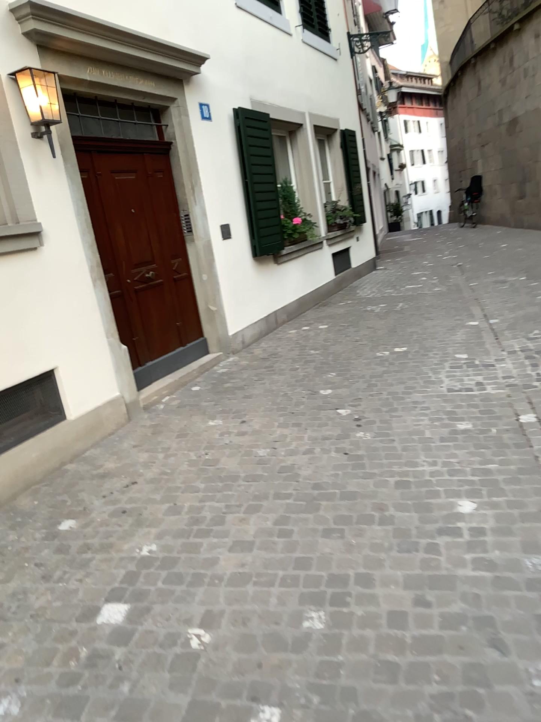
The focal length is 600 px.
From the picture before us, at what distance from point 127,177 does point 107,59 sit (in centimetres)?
87

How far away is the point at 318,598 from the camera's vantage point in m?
2.25

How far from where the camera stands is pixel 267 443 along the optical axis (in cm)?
376

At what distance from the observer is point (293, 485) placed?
3156mm

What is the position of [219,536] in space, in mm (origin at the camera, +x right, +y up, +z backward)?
(-237, -811, -2754)

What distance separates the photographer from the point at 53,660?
2150 mm

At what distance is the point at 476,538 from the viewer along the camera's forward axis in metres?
2.48

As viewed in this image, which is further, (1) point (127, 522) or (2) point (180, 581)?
(1) point (127, 522)

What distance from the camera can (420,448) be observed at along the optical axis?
3.40 metres

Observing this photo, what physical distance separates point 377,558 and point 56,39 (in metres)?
3.74

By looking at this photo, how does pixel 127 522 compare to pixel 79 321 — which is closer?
pixel 127 522

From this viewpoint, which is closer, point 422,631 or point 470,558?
point 422,631

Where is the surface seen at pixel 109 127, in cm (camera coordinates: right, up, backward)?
(-127, 183, -473)

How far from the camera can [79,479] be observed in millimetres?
3594

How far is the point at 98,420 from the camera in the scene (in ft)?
13.8

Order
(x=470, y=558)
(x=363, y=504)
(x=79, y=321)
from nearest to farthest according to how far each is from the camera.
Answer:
1. (x=470, y=558)
2. (x=363, y=504)
3. (x=79, y=321)

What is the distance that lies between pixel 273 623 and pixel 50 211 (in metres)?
2.97

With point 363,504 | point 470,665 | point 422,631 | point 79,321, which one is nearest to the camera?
point 470,665

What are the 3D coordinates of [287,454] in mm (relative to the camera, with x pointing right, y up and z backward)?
(94, -563, -3557)

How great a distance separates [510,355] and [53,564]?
3.71 meters

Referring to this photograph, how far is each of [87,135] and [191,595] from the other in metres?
3.57

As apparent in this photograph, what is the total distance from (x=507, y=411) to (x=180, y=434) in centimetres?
213

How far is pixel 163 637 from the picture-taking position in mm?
2162
